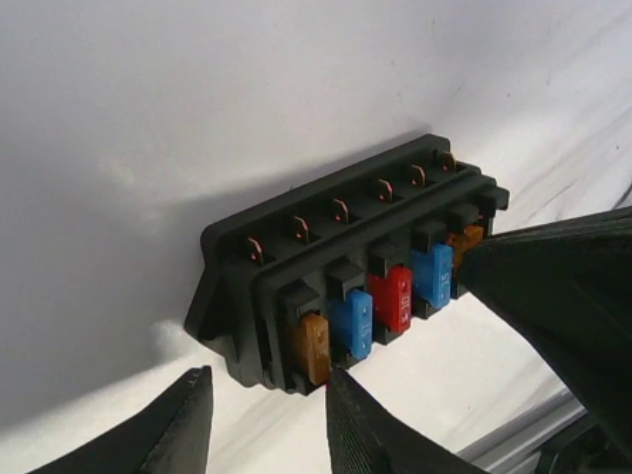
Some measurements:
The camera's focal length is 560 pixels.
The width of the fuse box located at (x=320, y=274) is 52 mm.
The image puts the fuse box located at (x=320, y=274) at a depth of 145 mm.
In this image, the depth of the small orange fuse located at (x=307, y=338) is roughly 141 mm.
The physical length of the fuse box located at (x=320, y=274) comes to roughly 106 mm.
